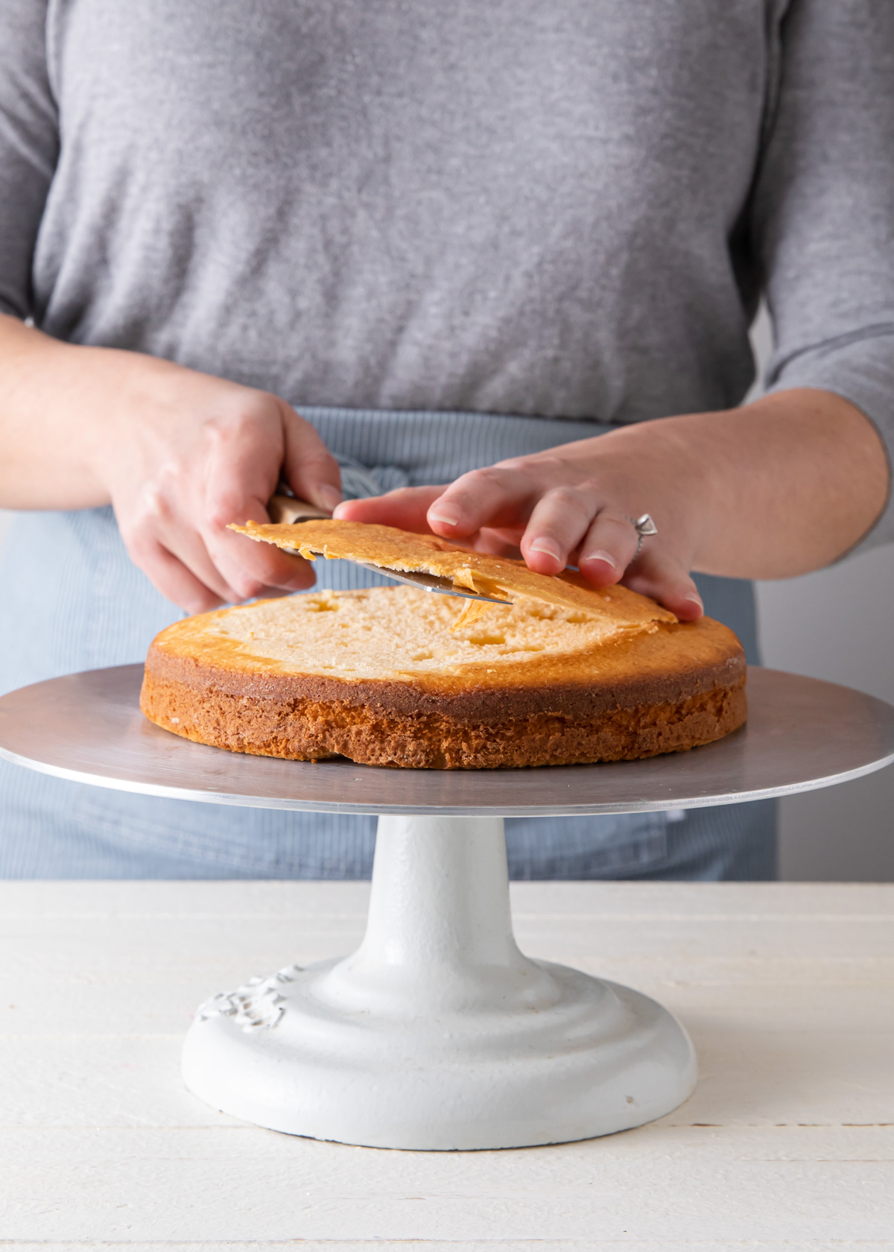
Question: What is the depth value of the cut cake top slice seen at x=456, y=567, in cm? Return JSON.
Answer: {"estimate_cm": 60.7}

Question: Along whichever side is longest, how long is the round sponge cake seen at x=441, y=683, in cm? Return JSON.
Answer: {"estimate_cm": 20.0}

